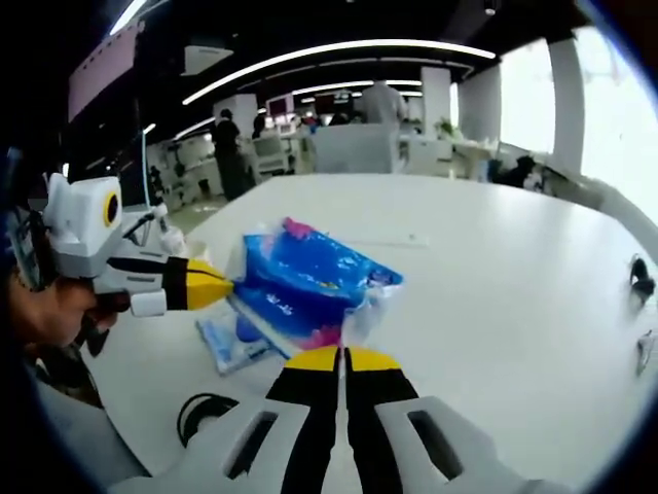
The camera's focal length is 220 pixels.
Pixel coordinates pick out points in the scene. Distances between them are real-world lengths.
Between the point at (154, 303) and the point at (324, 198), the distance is 66.3 centimetres.
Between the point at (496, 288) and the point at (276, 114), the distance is 362.0 centimetres.
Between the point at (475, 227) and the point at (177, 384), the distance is 70.3 centimetres.
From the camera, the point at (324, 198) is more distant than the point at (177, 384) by 52.8 centimetres.
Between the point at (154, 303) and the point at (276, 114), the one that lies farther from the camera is the point at (276, 114).
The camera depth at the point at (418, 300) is 32.1 centimetres.
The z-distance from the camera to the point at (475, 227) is 48.9 centimetres.
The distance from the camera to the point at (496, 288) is 31.2 centimetres.
